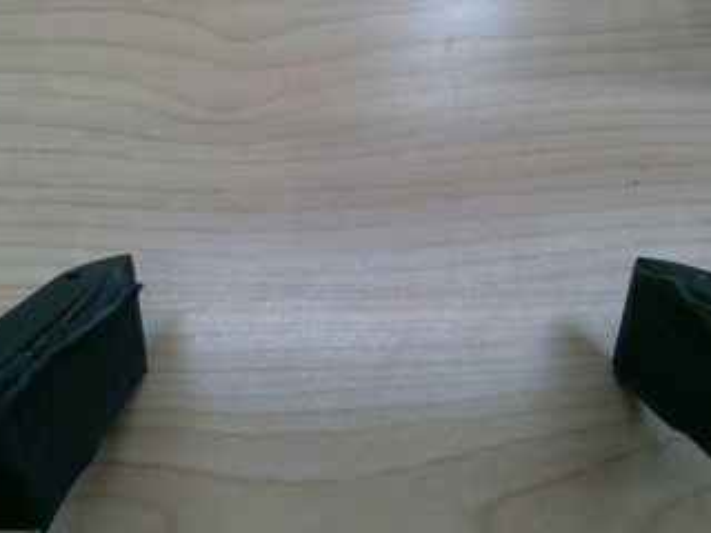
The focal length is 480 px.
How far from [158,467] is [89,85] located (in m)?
0.099

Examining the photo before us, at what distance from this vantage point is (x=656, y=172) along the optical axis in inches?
4.68

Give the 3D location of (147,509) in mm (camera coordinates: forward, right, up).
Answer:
(84, -37, -44)

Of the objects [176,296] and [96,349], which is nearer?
[96,349]

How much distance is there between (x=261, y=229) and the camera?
108mm

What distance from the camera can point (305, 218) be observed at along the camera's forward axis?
0.361ft

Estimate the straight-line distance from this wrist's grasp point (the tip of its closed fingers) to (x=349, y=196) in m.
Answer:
0.019

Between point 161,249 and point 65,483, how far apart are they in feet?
0.176

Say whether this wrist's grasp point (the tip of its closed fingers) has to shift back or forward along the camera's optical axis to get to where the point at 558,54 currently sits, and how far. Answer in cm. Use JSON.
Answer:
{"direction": "forward", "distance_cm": 2.2}

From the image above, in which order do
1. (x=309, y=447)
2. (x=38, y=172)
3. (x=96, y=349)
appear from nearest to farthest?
(x=96, y=349), (x=309, y=447), (x=38, y=172)

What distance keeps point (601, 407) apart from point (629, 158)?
2.44 inches

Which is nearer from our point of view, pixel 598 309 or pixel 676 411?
pixel 676 411

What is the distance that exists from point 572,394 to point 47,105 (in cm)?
14.2

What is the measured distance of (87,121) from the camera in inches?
4.68

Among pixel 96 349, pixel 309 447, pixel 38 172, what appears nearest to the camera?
pixel 96 349

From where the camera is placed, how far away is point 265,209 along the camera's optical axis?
0.110 metres

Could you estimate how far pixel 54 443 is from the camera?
0.201ft

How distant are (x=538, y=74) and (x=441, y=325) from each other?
0.076 meters

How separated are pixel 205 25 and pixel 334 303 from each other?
9.1 cm

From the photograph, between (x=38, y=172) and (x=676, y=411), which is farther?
(x=38, y=172)

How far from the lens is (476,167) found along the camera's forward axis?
0.117 metres

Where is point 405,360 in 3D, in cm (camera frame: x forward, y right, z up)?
(9.8, 1.0, -1.9)

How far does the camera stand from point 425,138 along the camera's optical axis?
0.395 feet

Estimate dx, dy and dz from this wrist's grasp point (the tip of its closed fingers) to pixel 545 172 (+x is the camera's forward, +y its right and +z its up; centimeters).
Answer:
(0.6, 4.2, 2.5)

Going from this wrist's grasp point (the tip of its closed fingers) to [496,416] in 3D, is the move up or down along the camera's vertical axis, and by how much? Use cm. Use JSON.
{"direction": "down", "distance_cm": 2.7}

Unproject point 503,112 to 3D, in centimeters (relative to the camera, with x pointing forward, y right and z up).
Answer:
(12.5, 3.7, 3.9)

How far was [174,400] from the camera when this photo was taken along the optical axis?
0.303ft
